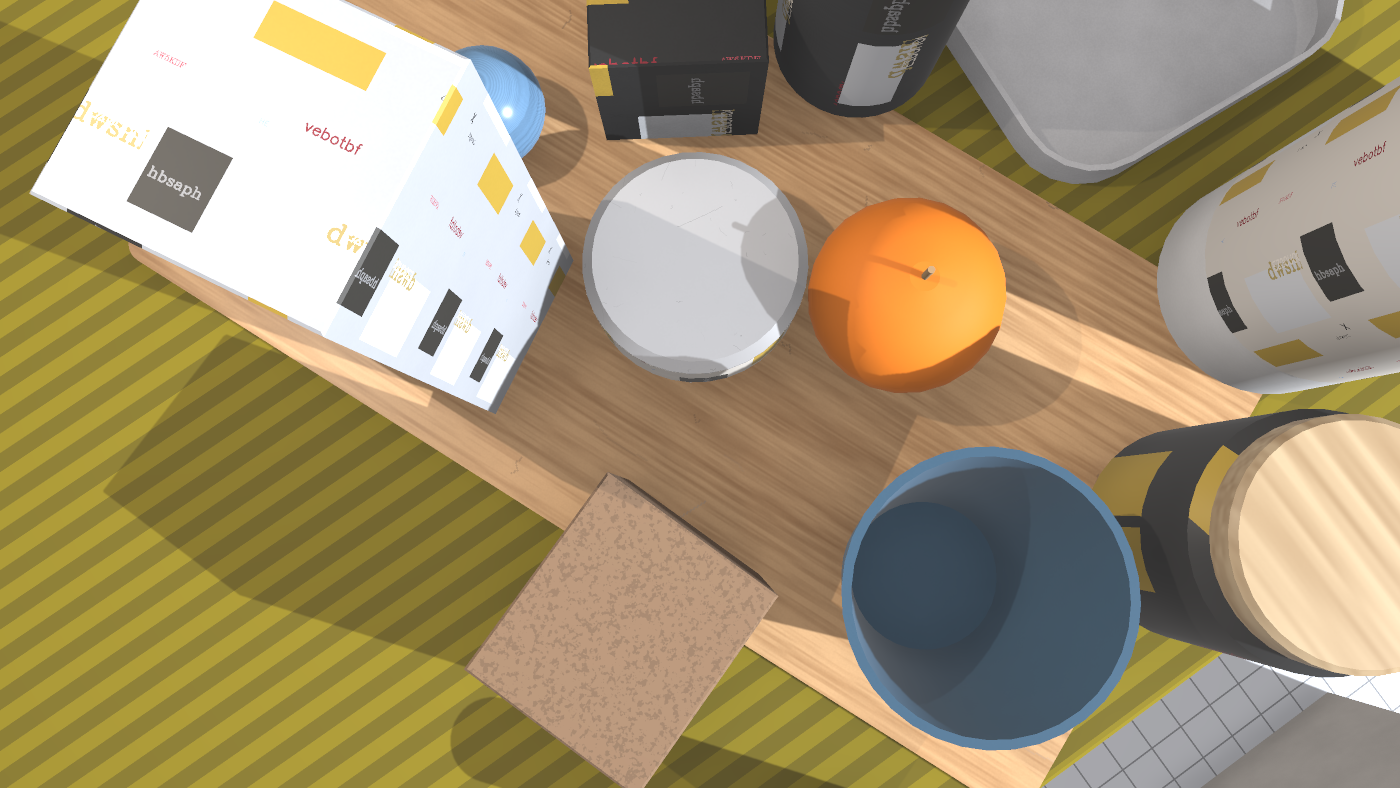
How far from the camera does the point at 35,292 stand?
418 mm

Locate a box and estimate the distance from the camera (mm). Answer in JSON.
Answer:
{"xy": [321, 181], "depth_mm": 225}

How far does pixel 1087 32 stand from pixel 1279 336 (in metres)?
0.156

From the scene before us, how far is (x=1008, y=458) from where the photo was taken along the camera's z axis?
0.312 meters

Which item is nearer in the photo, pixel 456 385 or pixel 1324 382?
pixel 456 385

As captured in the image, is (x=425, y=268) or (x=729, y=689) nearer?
(x=425, y=268)

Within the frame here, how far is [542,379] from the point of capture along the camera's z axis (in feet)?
1.351

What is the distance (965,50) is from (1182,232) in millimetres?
112

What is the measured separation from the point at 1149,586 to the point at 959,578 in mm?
72

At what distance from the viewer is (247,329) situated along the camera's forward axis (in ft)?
1.358

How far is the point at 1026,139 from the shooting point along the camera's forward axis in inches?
16.20

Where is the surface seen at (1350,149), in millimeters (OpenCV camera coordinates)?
(188, -71, 296)

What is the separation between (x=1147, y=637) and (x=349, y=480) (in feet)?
1.057

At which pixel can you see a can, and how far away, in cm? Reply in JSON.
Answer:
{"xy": [695, 266], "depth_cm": 38.1}

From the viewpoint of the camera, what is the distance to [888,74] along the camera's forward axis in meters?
0.377

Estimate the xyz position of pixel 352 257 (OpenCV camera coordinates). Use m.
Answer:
(-0.075, -0.030, 0.223)

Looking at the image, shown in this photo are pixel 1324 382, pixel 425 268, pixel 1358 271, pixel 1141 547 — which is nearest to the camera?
pixel 425 268

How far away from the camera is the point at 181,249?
0.732 ft

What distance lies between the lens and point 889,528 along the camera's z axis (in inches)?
15.81
